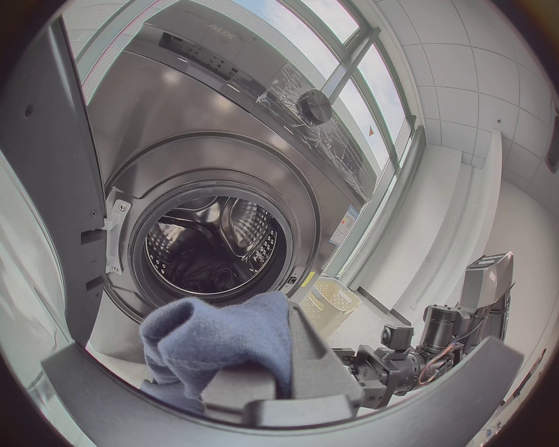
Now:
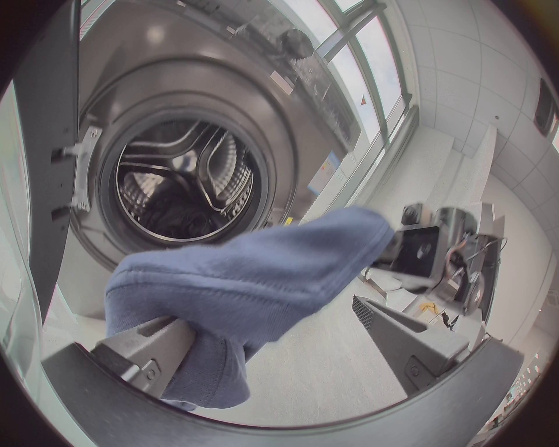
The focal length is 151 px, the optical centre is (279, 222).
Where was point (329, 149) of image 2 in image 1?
[348, 204]
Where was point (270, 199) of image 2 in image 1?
[294, 257]
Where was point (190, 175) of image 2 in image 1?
[213, 225]
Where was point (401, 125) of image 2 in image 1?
[409, 148]
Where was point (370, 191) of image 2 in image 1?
[387, 218]
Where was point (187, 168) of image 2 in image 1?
[210, 219]
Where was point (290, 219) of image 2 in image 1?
[312, 274]
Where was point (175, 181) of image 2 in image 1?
[199, 231]
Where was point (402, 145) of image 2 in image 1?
[413, 168]
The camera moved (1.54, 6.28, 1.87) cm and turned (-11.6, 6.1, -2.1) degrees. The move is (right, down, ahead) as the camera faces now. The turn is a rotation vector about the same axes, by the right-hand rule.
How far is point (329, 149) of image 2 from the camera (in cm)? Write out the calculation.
Match in image 1: (348, 204)
Lens distortion: too large to triangulate
Estimated depth ≈ 33.1 cm
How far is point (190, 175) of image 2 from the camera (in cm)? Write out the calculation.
Match in image 1: (213, 225)
Lens distortion: too large to triangulate
Estimated depth ≈ 45.3 cm
